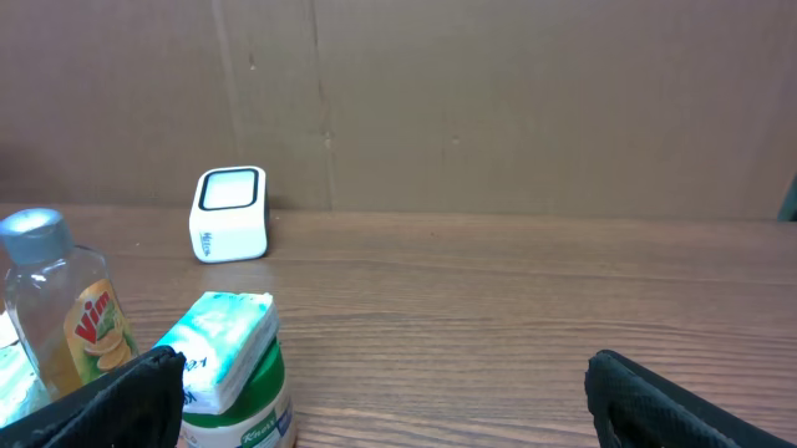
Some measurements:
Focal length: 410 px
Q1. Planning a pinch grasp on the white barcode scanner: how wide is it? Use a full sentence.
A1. Edge to edge, the white barcode scanner spans 9.4 centimetres.

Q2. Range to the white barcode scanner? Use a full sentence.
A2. Seen from the camera, the white barcode scanner lies at a depth of 49.1 centimetres.

